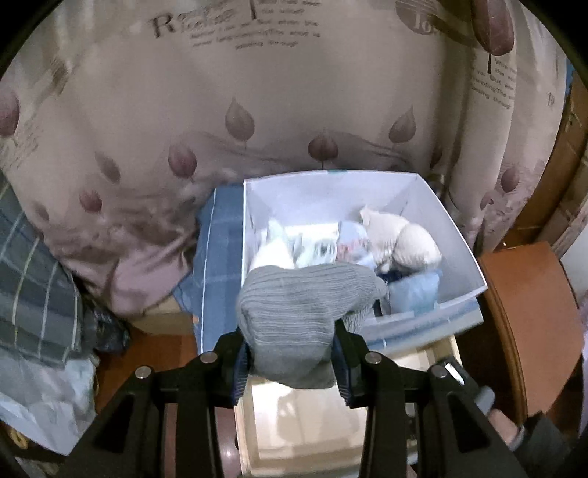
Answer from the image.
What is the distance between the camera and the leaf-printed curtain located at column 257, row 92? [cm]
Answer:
28.3 centimetres
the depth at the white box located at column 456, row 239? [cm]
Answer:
25.9 centimetres
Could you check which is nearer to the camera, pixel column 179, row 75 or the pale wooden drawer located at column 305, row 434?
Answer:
pixel column 179, row 75
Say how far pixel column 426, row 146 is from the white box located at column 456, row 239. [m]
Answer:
0.238 metres
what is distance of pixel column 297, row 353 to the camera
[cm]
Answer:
9.3 centimetres
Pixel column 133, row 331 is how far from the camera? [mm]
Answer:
722 millimetres
